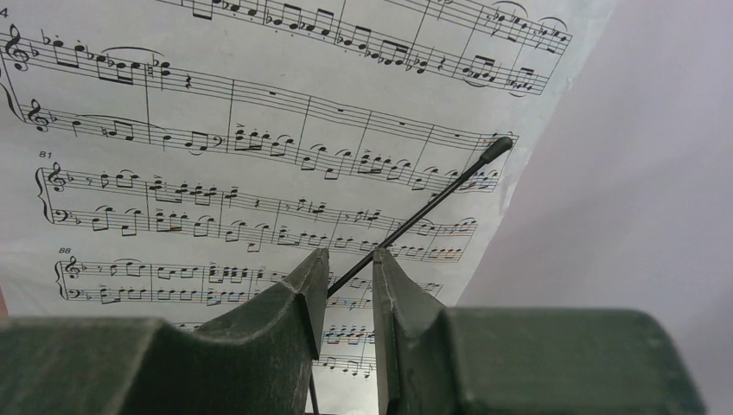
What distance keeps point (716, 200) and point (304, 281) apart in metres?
0.36

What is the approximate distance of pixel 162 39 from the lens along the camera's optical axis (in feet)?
0.38

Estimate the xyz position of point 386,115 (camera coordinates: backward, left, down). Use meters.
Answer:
(-0.140, -0.007, -0.036)

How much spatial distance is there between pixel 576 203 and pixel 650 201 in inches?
4.02

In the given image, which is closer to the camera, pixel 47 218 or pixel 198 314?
pixel 47 218

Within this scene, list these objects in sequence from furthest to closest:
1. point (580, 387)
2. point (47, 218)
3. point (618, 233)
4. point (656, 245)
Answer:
point (618, 233)
point (656, 245)
point (47, 218)
point (580, 387)

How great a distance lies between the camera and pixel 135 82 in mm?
123

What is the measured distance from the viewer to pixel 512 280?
0.59 metres

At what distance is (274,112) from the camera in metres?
0.14

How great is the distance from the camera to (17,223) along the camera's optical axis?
5.81 inches

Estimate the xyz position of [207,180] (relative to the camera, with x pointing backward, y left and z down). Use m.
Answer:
(-0.147, 0.063, -0.012)

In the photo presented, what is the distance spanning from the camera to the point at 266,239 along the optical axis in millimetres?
167

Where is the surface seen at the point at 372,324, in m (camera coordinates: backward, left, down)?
(-0.202, -0.003, 0.061)

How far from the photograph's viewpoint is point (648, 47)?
1.224ft

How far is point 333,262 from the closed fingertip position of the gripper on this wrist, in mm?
28

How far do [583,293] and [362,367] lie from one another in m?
0.34

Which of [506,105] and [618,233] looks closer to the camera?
[506,105]

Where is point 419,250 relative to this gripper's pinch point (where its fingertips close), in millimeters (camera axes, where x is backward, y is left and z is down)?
(-30, -33, 1)

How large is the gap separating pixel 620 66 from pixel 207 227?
1.499ft

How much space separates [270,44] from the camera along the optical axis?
12.2 centimetres

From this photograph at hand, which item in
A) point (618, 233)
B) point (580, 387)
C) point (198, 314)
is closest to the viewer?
point (580, 387)

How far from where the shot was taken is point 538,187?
1.771 feet

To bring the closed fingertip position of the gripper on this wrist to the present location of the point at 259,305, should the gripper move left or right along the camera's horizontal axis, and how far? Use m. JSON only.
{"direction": "left", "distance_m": 0.017}

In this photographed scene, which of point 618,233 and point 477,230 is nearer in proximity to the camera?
point 477,230

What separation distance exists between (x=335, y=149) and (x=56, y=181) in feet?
0.35

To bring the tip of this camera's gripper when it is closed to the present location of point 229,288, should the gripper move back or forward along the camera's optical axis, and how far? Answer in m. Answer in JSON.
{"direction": "forward", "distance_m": 0.029}

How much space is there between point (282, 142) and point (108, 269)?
9.9 cm
